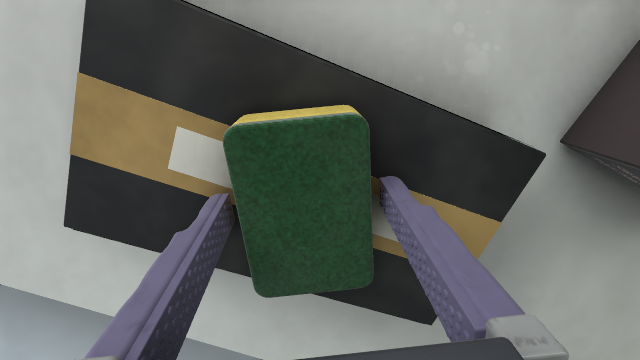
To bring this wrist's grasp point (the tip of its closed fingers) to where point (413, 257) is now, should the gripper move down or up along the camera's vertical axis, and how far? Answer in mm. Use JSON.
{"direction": "down", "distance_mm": 19}

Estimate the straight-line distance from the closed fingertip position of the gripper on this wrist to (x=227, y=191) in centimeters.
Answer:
4.6

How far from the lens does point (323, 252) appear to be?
0.508 ft

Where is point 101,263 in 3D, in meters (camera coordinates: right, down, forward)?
(-0.186, 0.071, 0.258)

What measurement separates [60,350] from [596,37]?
61.3cm

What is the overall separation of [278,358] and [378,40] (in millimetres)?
307

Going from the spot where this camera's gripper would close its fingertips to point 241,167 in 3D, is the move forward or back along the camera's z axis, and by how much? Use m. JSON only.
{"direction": "back", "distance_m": 0.032}

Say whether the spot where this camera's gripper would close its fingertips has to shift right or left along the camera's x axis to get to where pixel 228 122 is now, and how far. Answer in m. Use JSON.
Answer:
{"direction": "left", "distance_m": 0.040}

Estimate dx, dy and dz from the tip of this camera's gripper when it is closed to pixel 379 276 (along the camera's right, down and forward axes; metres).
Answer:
(0.047, 0.054, 0.034)

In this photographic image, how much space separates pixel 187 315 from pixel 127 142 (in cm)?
10.5

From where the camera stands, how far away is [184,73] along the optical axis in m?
0.150

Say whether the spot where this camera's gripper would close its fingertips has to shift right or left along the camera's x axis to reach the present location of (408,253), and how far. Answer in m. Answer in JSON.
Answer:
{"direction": "right", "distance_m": 0.043}

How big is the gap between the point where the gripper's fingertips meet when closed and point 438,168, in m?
0.078

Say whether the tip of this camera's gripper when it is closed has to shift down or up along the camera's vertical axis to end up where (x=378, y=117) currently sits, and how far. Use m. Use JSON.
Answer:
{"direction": "up", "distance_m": 0.044}

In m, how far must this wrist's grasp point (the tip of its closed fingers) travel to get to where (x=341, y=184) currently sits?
0.033

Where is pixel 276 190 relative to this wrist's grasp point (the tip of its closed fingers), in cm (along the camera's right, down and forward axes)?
(-1.2, -0.6, -2.7)

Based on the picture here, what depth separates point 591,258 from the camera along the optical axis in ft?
0.924

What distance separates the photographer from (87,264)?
0.845 ft

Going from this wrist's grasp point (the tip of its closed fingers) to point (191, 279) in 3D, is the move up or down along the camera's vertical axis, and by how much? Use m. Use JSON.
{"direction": "down", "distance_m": 0.025}

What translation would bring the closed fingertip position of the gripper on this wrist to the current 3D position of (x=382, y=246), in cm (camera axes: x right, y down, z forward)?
(4.7, 3.2, 2.5)
